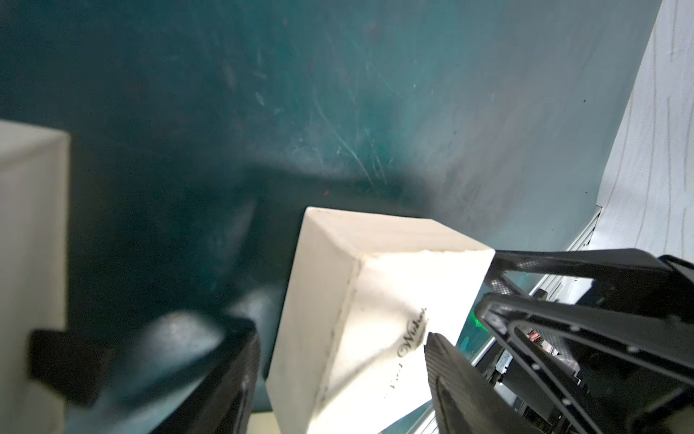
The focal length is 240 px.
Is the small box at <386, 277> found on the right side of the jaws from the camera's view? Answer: yes
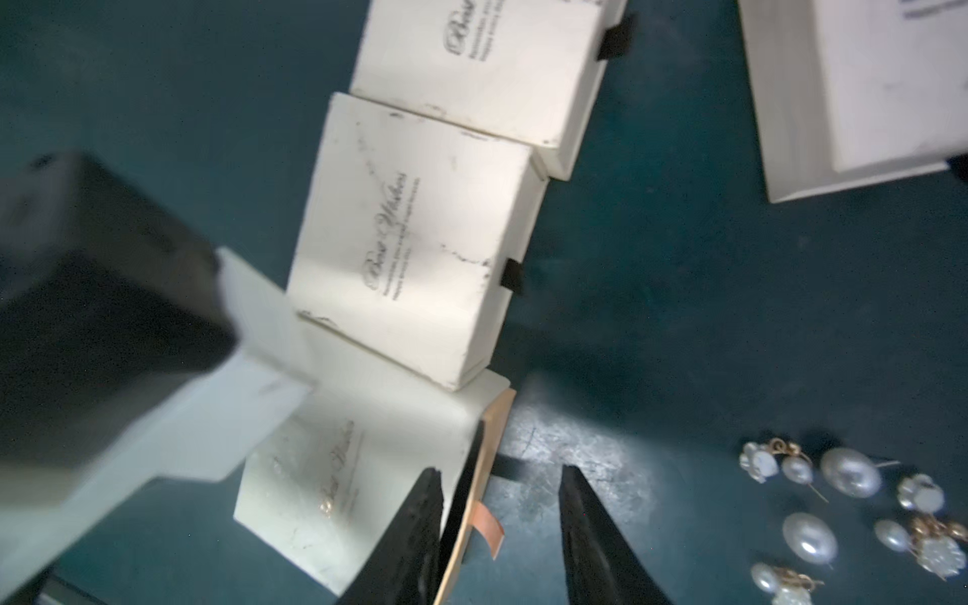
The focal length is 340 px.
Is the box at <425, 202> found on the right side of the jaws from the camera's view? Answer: no
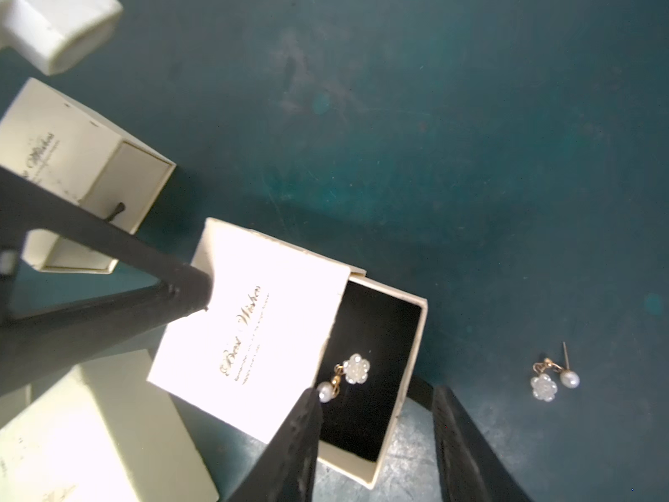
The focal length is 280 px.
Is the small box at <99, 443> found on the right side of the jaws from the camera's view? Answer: no
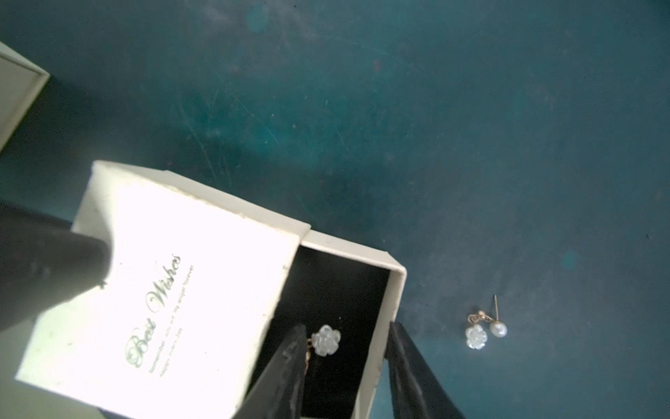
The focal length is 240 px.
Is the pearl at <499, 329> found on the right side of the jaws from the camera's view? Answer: yes
